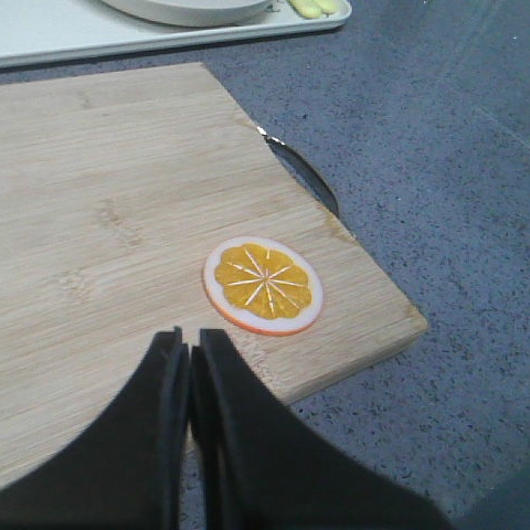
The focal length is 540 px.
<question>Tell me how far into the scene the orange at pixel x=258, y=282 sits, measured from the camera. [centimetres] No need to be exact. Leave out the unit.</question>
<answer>26</answer>
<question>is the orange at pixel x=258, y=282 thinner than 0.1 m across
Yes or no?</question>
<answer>Yes.</answer>
